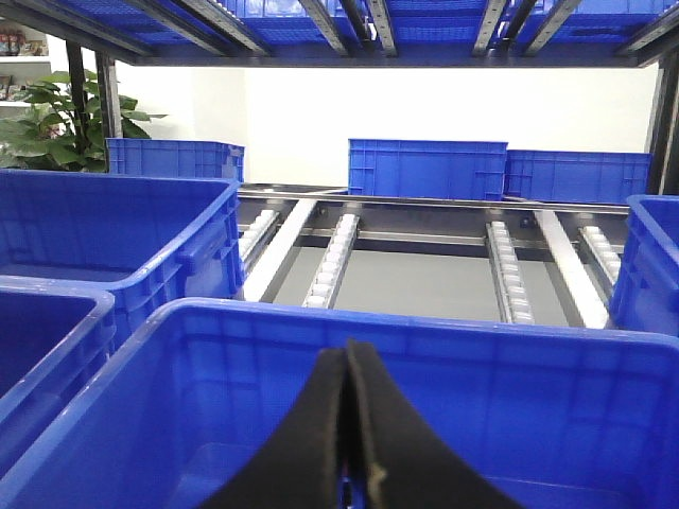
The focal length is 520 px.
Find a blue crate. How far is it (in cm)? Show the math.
Pixel: (449, 170)
Edges: (349, 167), (504, 171)
Size in pixels = sqrt((504 - 349)^2 + (171 - 167)^2) = 155 px
Physical size: about 38.8 cm
Distance = focal length * physical size / size in pixels = 520 * 38.8 / 155 = 130.2 cm
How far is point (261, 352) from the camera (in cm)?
44.8
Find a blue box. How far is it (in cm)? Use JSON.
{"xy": [571, 177], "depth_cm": 151.5}
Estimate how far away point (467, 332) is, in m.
0.404
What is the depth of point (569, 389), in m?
0.411
